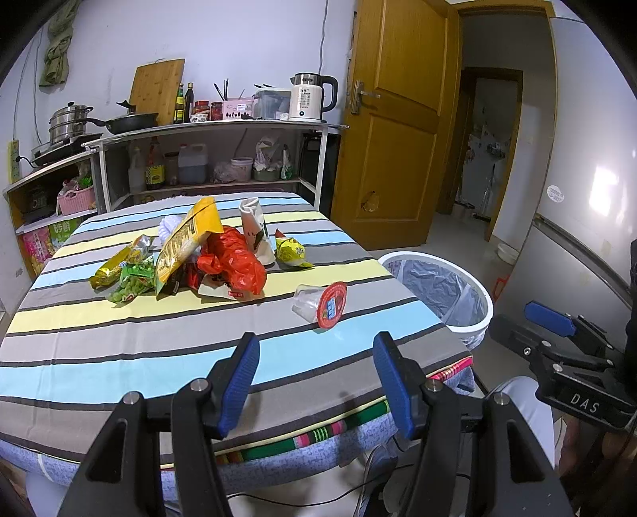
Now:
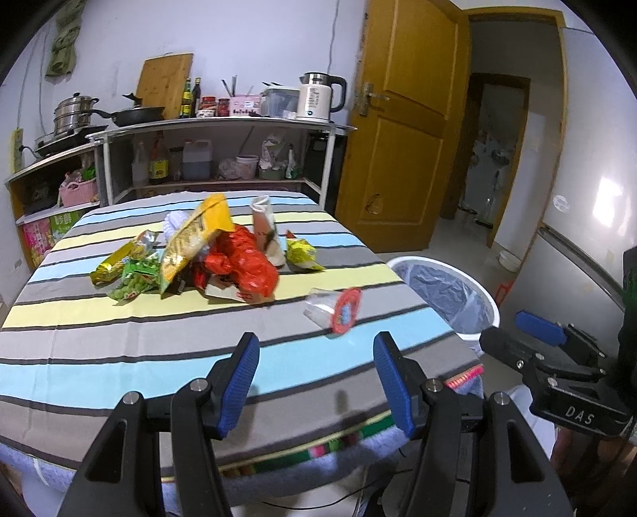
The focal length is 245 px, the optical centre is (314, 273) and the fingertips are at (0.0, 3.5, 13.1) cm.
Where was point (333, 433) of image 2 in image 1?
[323, 420]
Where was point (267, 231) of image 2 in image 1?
[256, 231]
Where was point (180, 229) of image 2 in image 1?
[173, 233]
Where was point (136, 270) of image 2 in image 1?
[132, 273]
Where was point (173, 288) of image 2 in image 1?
[168, 289]
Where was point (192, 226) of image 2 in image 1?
[184, 230]
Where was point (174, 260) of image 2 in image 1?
[168, 262]
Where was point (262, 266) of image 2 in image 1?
[250, 265]
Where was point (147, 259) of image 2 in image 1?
[143, 262]
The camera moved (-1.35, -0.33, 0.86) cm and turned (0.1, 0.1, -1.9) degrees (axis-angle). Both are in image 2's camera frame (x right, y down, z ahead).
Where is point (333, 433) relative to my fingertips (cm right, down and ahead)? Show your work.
Same point in image 1: (323, 420)
Lens distortion: too large to triangulate
Depth ≈ 13.8 cm
Right of the camera ≈ 1.2 cm
Down from the camera ≈ 10.7 cm
From the fingertips = (right, down, depth) - fingertips = (1.2, 10.7, 13.8) - (0.0, 3.5, 13.1) = (1.2, 7.2, 0.7) cm
Would closing now pinch that exact spot? no
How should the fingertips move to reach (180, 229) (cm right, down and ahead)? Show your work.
Same point in image 1: (173, 233)
Lens distortion: too large to triangulate
Depth ≈ 24.3 cm
Right of the camera ≈ -15.2 cm
Down from the camera ≈ -4.9 cm
From the fingertips = (right, down, depth) - fingertips = (-15.2, -4.9, 24.3) - (0.0, 3.5, 13.1) = (-15.2, -8.4, 11.2) cm
Would closing now pinch that exact spot? no
